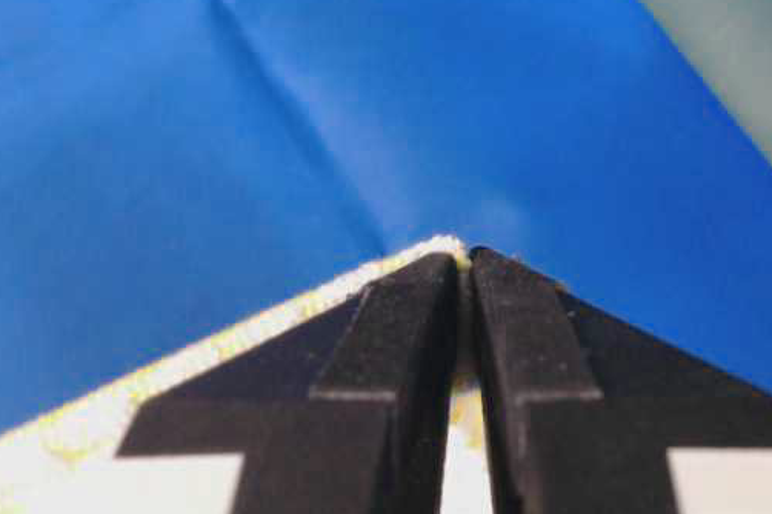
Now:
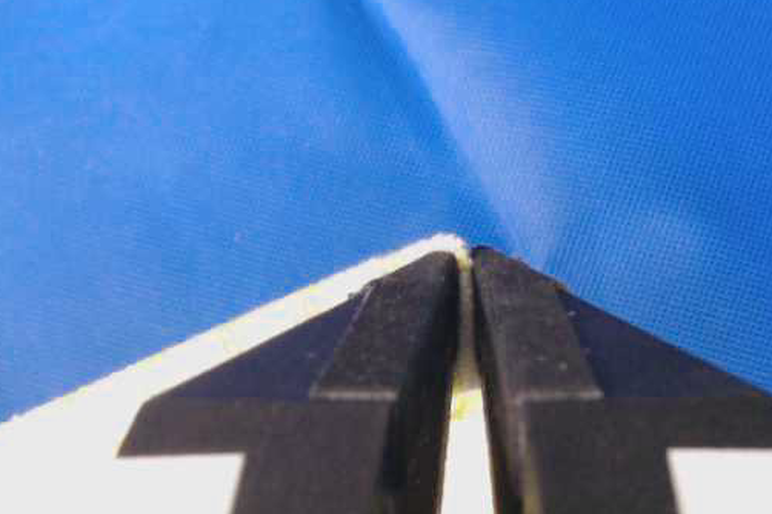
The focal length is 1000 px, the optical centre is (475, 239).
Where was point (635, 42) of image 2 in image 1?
[467, 81]
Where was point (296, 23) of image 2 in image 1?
[211, 87]
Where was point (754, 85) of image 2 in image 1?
[555, 104]
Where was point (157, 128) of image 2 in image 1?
[106, 170]
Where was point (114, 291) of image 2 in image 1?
[77, 291]
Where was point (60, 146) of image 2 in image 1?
[31, 190]
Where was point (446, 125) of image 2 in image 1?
[328, 150]
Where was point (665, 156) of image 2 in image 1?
[492, 158]
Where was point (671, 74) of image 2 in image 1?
[494, 101]
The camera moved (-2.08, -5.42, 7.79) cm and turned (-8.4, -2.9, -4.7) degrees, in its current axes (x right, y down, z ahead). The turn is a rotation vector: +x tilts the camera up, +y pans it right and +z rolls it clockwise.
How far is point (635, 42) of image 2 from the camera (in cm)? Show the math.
In image 1: (467, 81)
Lens distortion: small
Without the rotation = (467, 81) rotated by (8.4, 2.9, 4.7) degrees = (538, -72)
Shift in y = -72 - 42 = -114 px
Pixels from centre = -72 - 239 = -311 px
Depth = (focal length · move down - pixels from centre · move ahead) / shift = (1000 · (-5.42) - (-311) · 7.79) / (-114) = (-5420 - (-2422.69)) / (-114) = -2997.31 / (-114) = 26.3 cm
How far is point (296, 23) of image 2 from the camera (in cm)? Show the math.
In image 1: (211, 87)
Lens distortion: small
Without the rotation = (211, 87) rotated by (8.4, 2.9, 4.7) degrees = (276, -85)
Shift in y = -85 - 23 = -108 px
Pixels from centre = -85 - 239 = -324 px
Depth = (focal length · move down - pixels from centre · move ahead) / shift = (1000 · (-5.42) - (-324) · 7.79) / (-108) = (-5420 - (-2523.96)) / (-108) = -2896.04 / (-108) = 26.8 cm
